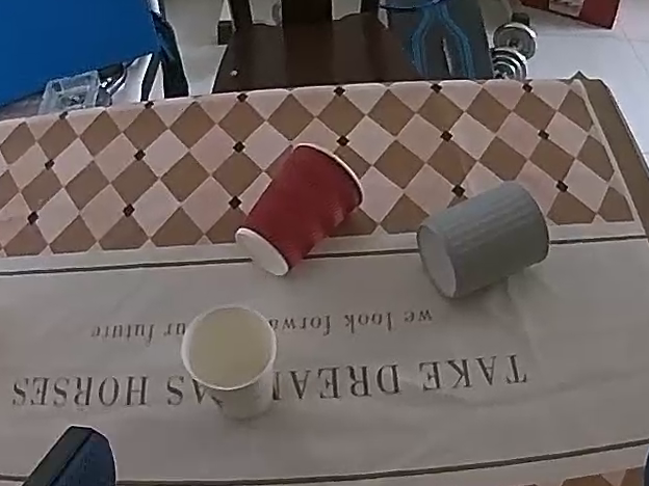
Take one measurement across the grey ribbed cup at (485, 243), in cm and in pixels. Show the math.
Physical size ≈ 8.1 cm
Opposite edges: (466, 199), (502, 280)
Size in pixels = sqrt((502 - 466)^2 + (280 - 199)^2) = 89 px
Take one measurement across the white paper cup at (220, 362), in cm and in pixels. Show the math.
Physical size ≈ 7.2 cm
Opposite edges: (182, 362), (274, 362)
Size in pixels = 274 - 182 = 92 px
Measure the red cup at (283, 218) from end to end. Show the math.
Physical size ≈ 12.5 cm
Opposite edges: (248, 254), (341, 161)
Size in pixels = sqrt((341 - 248)^2 + (254 - 161)^2) = 132 px
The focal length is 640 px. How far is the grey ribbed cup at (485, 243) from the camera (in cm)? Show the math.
Distance from the camera = focal length * physical size / size in pixels = 640 * 8.1 / 89 = 58.2 cm
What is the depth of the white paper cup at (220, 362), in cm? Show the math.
Distance from the camera = focal length * physical size / size in pixels = 640 * 7.2 / 92 = 50.1 cm
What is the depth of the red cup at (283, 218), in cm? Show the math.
Distance from the camera = focal length * physical size / size in pixels = 640 * 12.5 / 132 = 60.6 cm
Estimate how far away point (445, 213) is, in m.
0.582
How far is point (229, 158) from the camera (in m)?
0.718
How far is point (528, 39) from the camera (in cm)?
191.9
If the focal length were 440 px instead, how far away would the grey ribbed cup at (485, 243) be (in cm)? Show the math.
Distance from the camera = focal length * physical size / size in pixels = 440 * 8.1 / 89 = 40.0 cm
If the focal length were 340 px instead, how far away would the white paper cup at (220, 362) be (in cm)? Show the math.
Distance from the camera = focal length * physical size / size in pixels = 340 * 7.2 / 92 = 26.6 cm
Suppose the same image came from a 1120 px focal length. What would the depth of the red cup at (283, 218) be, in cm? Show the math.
Distance from the camera = focal length * physical size / size in pixels = 1120 * 12.5 / 132 = 106.1 cm
